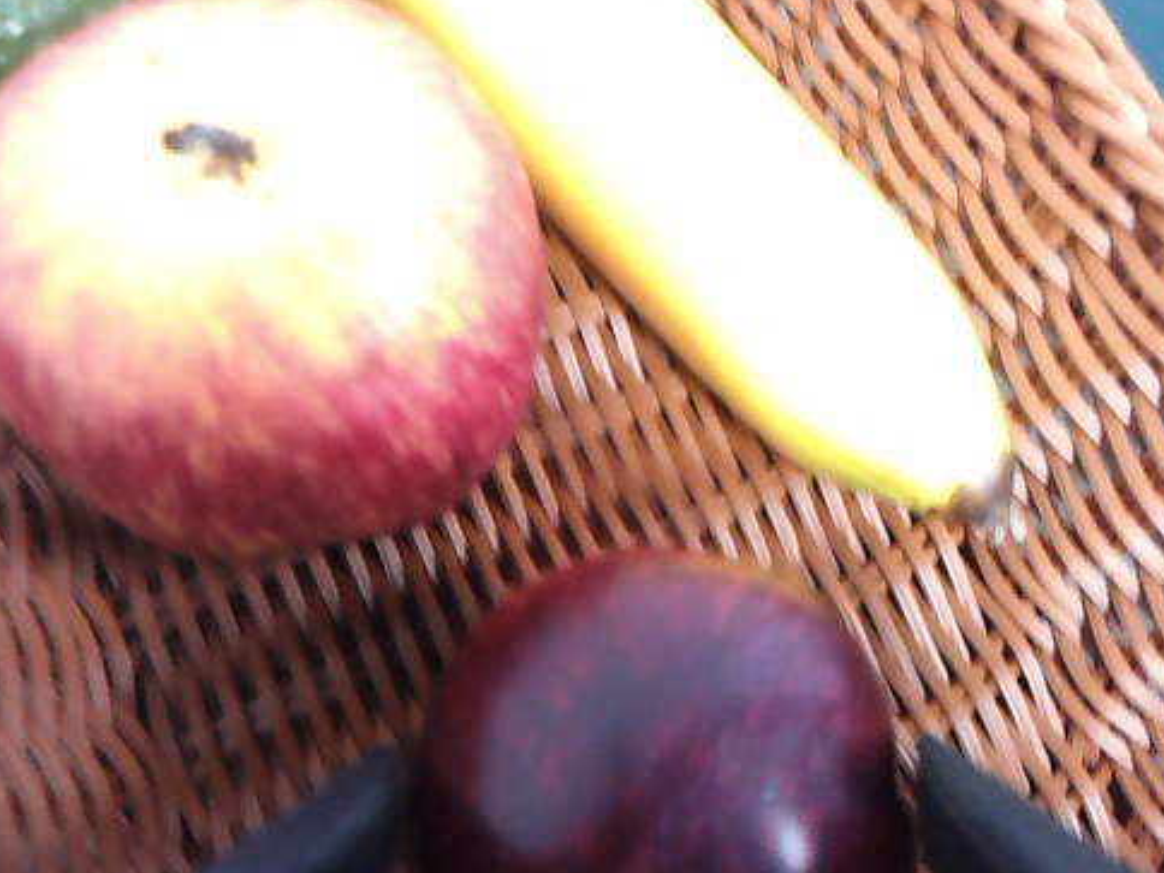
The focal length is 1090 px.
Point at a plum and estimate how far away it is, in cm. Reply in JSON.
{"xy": [657, 809], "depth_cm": 10.3}
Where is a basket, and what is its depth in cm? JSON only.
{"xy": [1126, 412], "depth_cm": 15.7}
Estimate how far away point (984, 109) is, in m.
0.165
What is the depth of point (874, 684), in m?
0.122
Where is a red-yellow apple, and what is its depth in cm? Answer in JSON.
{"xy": [239, 256], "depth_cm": 11.6}
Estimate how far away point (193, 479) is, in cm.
12.3
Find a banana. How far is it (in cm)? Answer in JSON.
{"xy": [693, 198], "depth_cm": 15.4}
